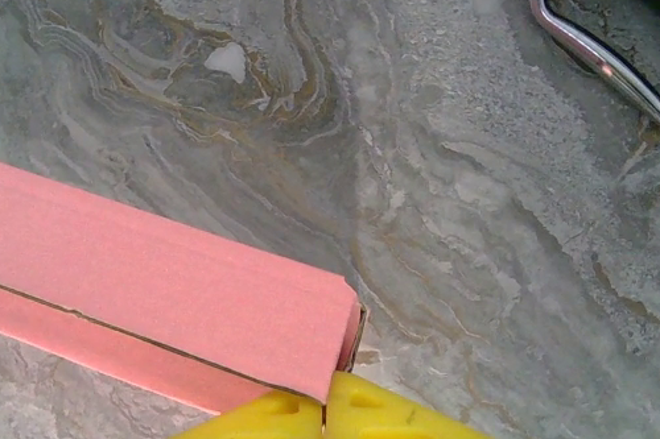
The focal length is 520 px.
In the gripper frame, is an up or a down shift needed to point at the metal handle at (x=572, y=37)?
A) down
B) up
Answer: B
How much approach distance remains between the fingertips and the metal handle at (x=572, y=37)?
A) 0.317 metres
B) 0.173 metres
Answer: B
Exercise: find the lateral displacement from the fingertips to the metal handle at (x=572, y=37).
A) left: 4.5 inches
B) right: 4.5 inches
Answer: B
